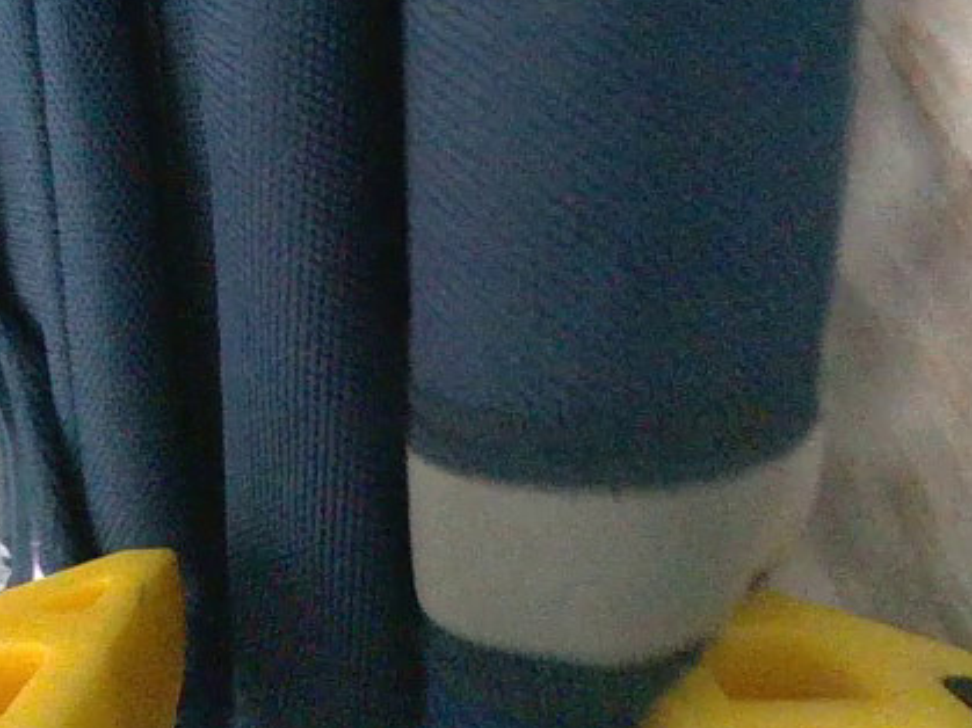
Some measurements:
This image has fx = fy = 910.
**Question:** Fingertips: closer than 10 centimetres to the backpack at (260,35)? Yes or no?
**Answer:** yes

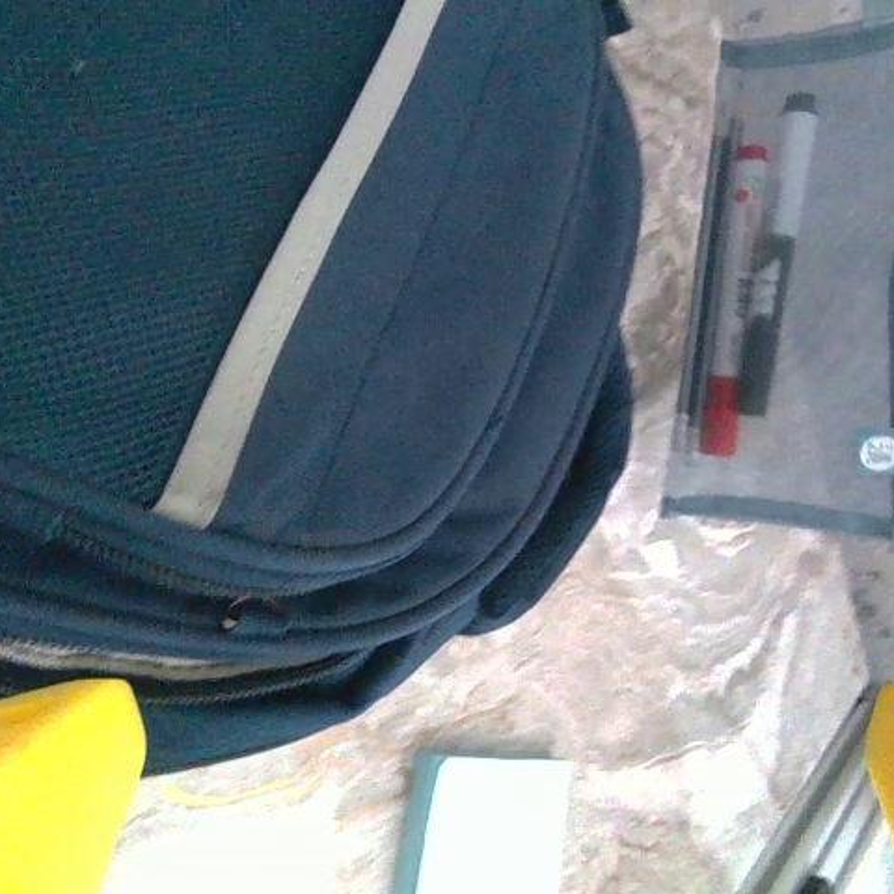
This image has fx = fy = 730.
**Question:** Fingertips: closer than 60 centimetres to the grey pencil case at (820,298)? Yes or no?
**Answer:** yes

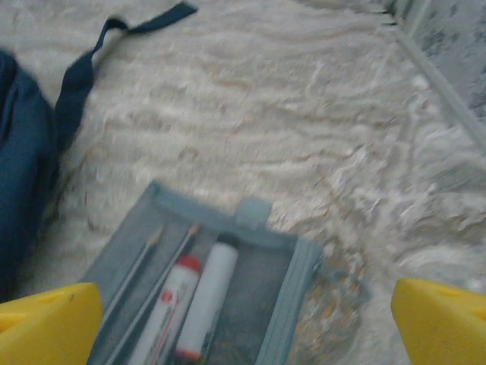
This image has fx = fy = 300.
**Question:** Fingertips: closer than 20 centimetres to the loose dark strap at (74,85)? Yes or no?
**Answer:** no

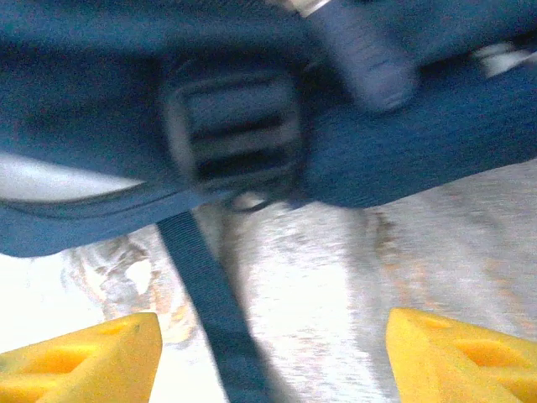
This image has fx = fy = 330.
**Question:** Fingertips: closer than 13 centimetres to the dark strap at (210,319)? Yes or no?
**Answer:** yes

